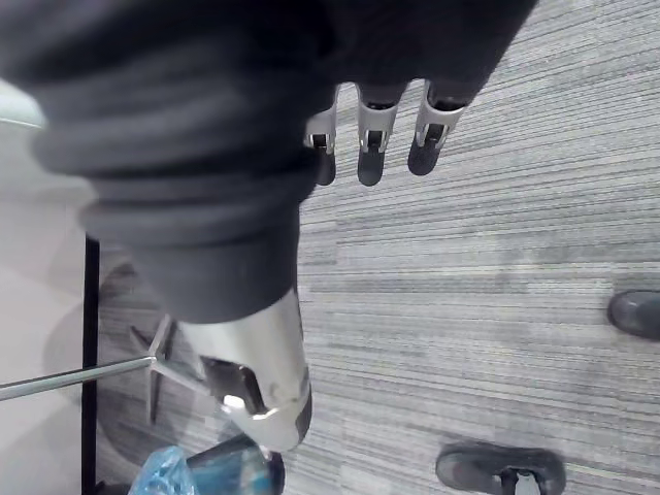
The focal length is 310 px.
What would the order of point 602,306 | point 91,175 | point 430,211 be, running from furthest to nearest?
1. point 430,211
2. point 602,306
3. point 91,175

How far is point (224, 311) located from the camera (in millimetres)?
72

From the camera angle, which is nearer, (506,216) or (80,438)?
(506,216)

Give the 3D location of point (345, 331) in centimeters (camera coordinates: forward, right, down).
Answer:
(63.9, 4.9, 15.1)

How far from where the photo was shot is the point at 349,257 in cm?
65.5

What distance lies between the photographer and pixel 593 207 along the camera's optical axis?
0.462 metres

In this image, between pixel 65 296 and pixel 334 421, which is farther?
pixel 65 296

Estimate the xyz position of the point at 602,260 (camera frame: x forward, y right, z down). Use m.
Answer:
(0.450, 0.409, 0.003)

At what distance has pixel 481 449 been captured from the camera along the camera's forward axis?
0.497 m

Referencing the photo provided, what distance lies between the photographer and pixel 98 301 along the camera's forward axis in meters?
1.195

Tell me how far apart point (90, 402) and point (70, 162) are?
1.516m

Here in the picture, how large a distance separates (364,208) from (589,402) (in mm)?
476

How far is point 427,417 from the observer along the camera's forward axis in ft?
1.782

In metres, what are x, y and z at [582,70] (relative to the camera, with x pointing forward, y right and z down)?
(0.485, 0.411, -0.297)

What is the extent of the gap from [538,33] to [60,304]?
1.610 metres

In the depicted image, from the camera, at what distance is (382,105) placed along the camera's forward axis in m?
0.115

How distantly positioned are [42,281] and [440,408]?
1.397m

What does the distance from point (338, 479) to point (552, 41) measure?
0.874 metres

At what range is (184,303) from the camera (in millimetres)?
70

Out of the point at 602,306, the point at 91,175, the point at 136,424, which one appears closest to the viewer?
the point at 91,175

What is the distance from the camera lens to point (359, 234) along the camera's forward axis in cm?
64.8

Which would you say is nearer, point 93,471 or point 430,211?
point 430,211

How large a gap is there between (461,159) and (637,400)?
0.440 metres
